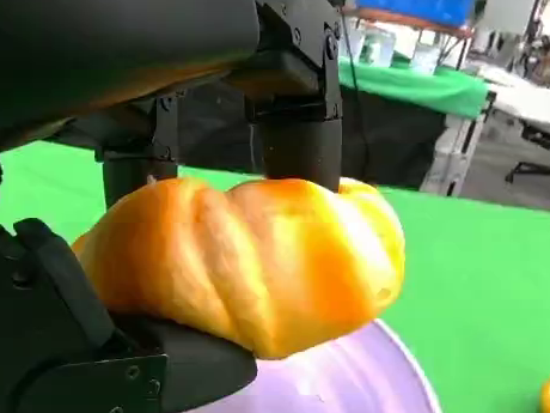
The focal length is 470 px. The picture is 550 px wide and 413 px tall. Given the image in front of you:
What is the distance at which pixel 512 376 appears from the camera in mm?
243

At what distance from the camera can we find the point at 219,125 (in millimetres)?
857

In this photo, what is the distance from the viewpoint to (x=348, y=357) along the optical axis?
0.22 metres

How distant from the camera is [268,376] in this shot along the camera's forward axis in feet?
0.69

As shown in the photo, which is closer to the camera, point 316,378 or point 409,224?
point 316,378

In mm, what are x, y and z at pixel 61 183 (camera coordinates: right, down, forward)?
(-166, -18, 363)

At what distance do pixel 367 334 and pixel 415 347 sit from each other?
4.4 centimetres

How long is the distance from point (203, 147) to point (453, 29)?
20.69 inches

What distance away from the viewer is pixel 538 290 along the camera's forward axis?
33.2 centimetres

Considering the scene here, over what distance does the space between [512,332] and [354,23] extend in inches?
30.39

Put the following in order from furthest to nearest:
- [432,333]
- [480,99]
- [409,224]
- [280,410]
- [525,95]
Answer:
[525,95] → [480,99] → [409,224] → [432,333] → [280,410]

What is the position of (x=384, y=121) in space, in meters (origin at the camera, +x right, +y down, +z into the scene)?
(0.197, -0.154, 0.849)

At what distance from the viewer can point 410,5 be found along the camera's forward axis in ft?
2.87

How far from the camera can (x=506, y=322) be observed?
0.944 ft

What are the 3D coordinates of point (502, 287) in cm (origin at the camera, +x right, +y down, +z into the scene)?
(15.6, 5.6, 32.7)

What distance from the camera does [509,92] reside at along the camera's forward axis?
1.12 metres

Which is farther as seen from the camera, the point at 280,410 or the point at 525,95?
the point at 525,95

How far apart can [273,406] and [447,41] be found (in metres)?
0.87

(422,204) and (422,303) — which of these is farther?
(422,204)

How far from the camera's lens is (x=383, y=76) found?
0.82 m

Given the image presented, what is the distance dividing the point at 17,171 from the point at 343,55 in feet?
2.03

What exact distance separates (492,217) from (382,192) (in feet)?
0.35

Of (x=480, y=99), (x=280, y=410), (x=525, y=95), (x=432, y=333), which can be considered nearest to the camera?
(x=280, y=410)
